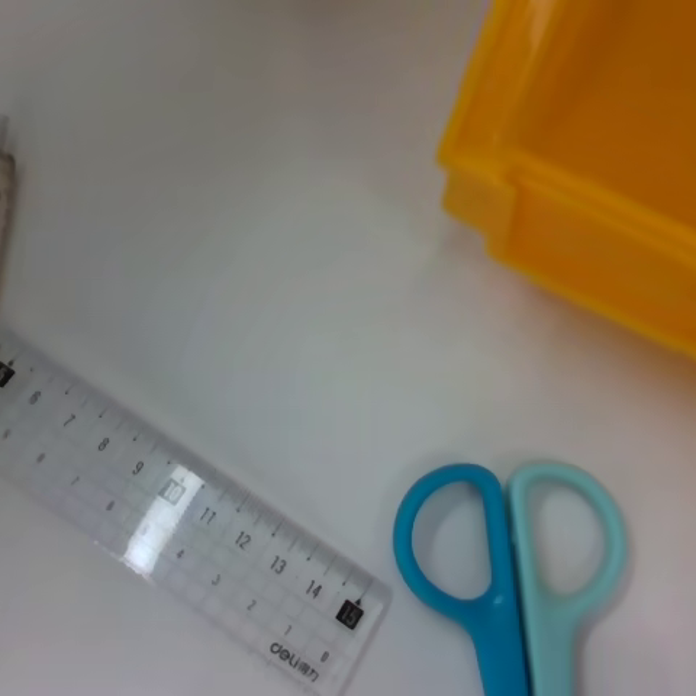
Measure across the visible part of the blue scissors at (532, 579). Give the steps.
True size ≈ 4.9 cm
Edges: (405, 579), (619, 579)
Size in pixels = 619 - 405 = 214 px
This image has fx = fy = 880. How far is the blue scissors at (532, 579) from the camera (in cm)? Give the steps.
Depth = focal length · true size / size in pixels = 880 · 4.9 / 214 = 20.1 cm
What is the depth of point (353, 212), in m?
0.230
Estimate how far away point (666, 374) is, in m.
0.217
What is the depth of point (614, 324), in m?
0.221
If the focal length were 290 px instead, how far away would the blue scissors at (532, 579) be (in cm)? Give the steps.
Depth = focal length · true size / size in pixels = 290 · 4.9 / 214 = 6.6 cm
